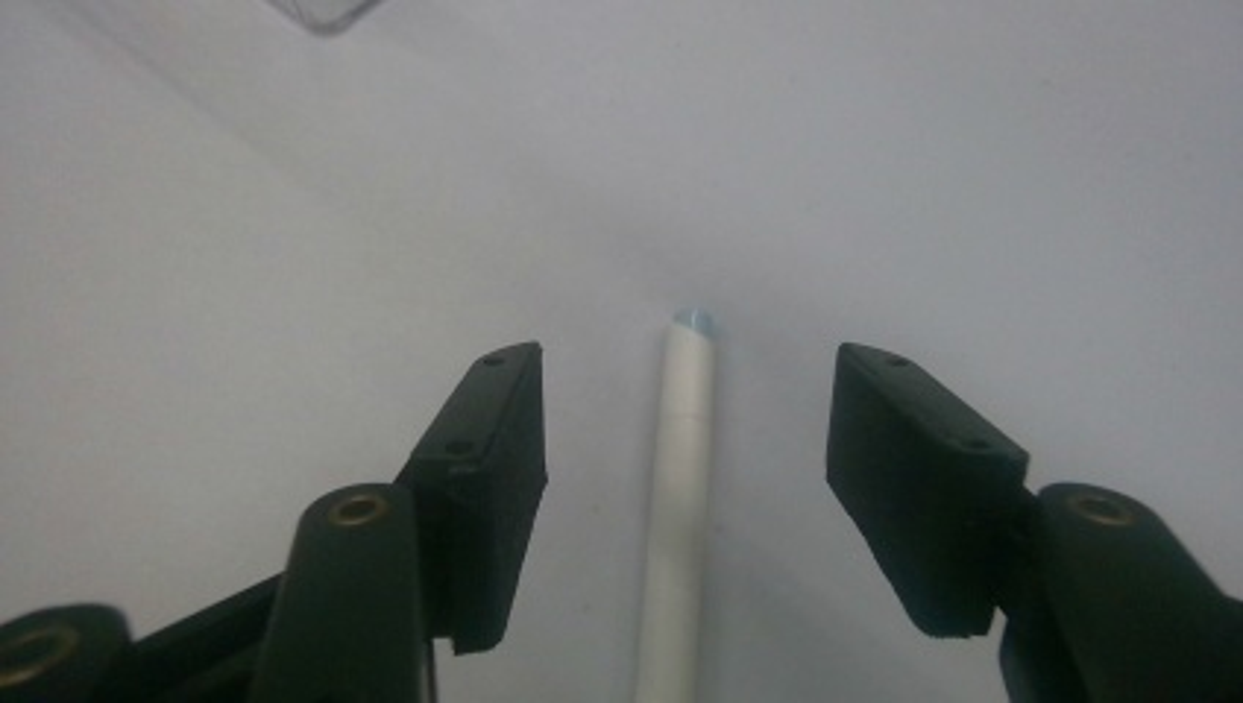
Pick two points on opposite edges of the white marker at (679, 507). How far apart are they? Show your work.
True span ≈ 1.2 cm
Endpoints: (652, 505), (704, 509)
Apparent span = sqrt((704 - 652)^2 + (509 - 505)^2) = 52 px
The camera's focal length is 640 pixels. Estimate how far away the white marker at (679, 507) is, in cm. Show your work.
Depth = focal length * true span / apparent span = 640 * 1.2 / 52 = 14.8 cm
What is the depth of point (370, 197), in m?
0.179
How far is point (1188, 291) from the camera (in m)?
0.177
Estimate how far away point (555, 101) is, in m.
0.193
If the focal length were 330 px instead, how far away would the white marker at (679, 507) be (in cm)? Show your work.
Depth = focal length * true span / apparent span = 330 * 1.2 / 52 = 7.6 cm
